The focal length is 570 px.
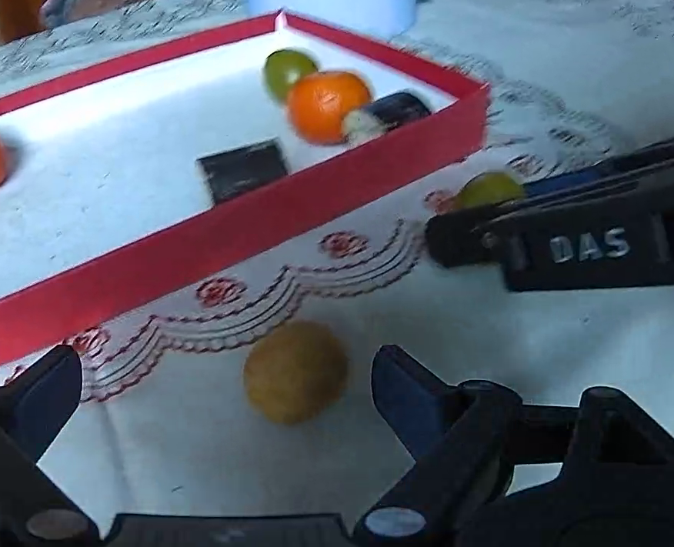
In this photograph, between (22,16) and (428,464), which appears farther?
(22,16)

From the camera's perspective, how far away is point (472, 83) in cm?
27.5

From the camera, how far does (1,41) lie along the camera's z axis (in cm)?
105.9

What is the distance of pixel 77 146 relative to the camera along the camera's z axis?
0.30m

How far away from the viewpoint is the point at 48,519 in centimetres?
5.8

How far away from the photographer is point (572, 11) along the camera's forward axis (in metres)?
0.49

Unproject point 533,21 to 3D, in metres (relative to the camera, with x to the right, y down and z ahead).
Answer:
(0.184, -0.216, 0.460)

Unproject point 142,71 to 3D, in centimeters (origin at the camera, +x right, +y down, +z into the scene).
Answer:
(-12.1, -12.9, 33.7)

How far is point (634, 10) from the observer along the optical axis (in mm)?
506

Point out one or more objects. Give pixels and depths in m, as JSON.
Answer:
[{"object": "brown fruit", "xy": [294, 370], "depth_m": 0.156}]

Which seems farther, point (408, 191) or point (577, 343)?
point (408, 191)

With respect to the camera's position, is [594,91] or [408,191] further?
[594,91]

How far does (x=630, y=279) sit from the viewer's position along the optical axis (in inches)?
4.54

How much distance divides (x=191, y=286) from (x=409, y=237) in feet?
0.29

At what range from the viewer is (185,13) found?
53.6cm

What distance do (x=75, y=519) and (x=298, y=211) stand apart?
0.17m

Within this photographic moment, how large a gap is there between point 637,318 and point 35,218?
265 mm

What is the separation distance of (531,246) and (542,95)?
0.24m
